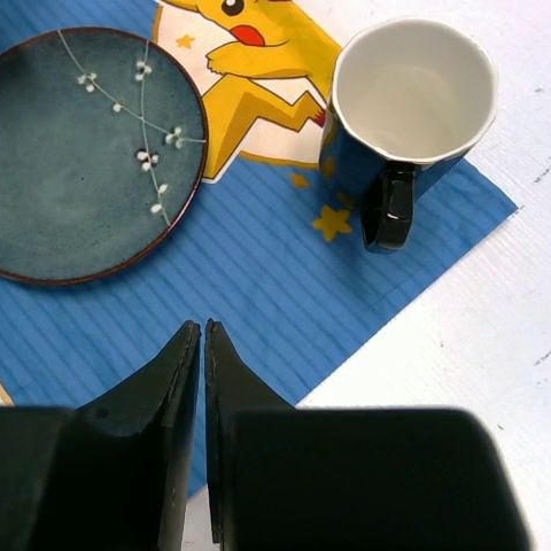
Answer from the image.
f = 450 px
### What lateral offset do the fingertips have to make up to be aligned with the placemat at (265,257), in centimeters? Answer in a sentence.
Laterally, the placemat at (265,257) lies away from the gripper tips by 3.7 centimeters to the right.

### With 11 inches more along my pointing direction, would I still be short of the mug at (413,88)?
No

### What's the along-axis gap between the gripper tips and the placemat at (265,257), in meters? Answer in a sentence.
Along the gripper's pointing direction, the placemat at (265,257) lies ahead of the fingertips by 0.139 meters.

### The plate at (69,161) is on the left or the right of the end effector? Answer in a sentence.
Relative to the gripper, the plate at (69,161) is on the left.

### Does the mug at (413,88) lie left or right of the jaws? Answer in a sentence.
In this image, the mug at (413,88) sits on the gripper's right.

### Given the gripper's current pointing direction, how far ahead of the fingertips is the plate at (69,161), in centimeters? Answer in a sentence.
Ignoring sideways offset, the plate at (69,161) is ahead of the fingertips along the gripper's pointing direction by 21.5 centimeters.

